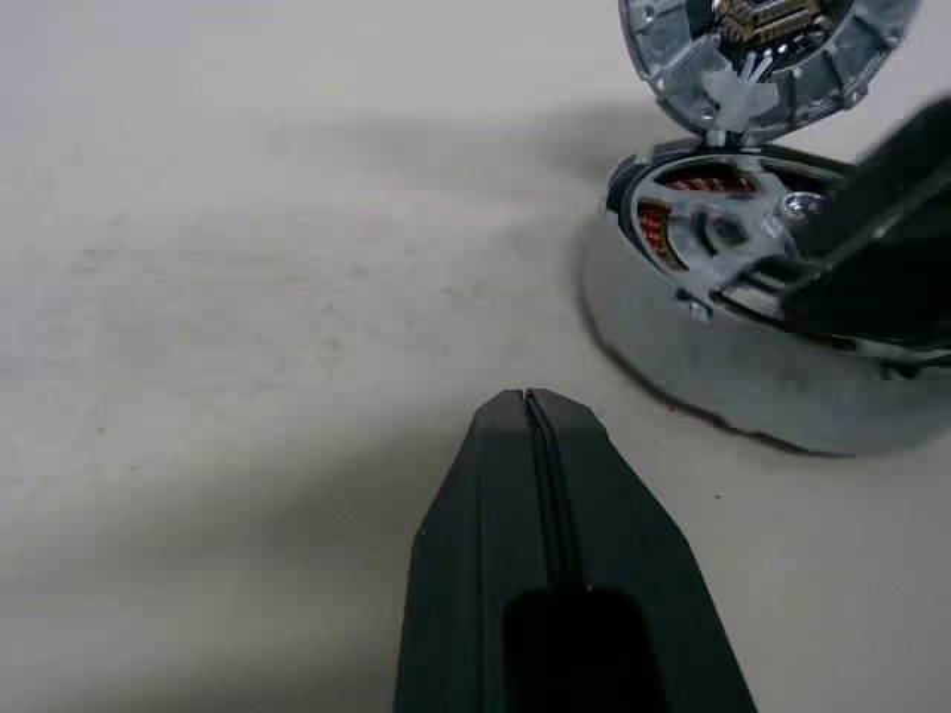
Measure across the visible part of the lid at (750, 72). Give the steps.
Physical span ≈ 5.7 cm
Endpoints: (638, 72), (875, 72)
Apparent span = 875 − 638 = 237 px
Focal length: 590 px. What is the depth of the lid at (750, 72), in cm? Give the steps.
Depth = focal length × physical span ÷ apparent span = 590 × 5.7 ÷ 237 = 14.2 cm
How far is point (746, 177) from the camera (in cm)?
15.4
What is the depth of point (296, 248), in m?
0.16
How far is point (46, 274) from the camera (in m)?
0.14
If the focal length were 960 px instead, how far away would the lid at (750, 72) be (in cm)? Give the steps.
Depth = focal length × physical span ÷ apparent span = 960 × 5.7 ÷ 237 = 23.1 cm
